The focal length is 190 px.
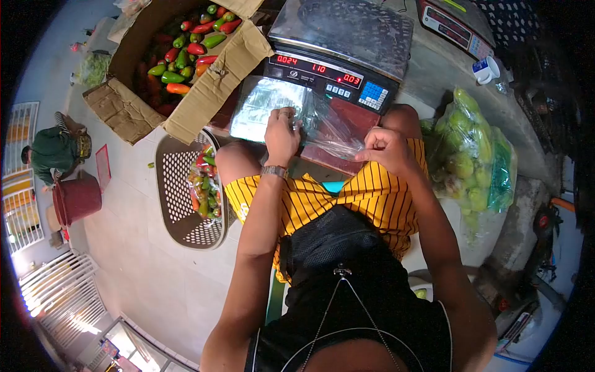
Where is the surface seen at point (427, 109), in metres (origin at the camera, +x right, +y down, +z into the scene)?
(0.716, -0.413, 0.806)

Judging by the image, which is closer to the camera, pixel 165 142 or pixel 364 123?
pixel 364 123

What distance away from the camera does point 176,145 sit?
0.685 m

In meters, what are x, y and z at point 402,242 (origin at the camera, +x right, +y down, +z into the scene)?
(0.257, 0.140, 0.399)

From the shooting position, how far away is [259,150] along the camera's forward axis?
546 millimetres

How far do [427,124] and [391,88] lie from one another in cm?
43.4

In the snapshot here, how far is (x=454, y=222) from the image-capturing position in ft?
2.870

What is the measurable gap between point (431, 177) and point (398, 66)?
0.399 metres

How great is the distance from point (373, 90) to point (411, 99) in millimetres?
614

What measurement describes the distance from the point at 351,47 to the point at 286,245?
1.605 ft

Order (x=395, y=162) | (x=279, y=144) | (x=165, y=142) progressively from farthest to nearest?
(x=165, y=142)
(x=279, y=144)
(x=395, y=162)

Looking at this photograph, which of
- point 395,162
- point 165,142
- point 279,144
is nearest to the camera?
point 395,162

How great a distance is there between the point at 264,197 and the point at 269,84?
1.034 feet

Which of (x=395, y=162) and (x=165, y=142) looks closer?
(x=395, y=162)

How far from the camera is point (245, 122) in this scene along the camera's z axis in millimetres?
502

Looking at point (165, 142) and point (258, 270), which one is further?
point (165, 142)

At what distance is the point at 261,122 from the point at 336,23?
333mm

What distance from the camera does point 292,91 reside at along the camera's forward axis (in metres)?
0.474

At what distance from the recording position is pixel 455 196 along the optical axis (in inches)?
20.08

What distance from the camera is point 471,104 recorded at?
0.386 meters

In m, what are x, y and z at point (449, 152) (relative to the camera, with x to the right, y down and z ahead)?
(0.517, -0.108, 0.487)

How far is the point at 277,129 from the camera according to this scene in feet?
1.441

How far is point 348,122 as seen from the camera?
0.480m
